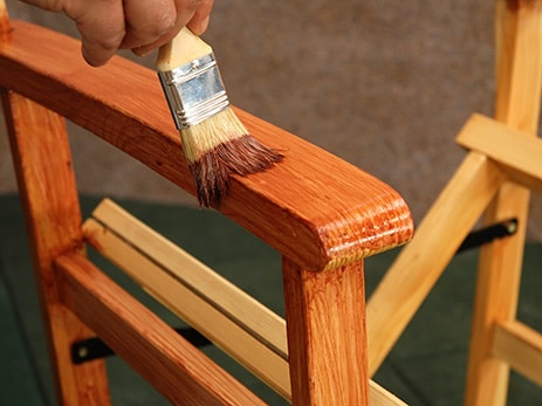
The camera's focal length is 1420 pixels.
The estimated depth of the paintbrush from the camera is 85.9 cm.
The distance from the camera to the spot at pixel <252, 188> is 82.0 cm.
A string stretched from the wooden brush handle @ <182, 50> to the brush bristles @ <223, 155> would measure 6.7 cm.
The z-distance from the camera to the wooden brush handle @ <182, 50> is 85.3 cm.
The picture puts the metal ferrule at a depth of 85.9 cm.
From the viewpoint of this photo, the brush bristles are 85.0 cm away.
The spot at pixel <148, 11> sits 80.6 cm from the camera.
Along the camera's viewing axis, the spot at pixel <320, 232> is 77.5 cm out.
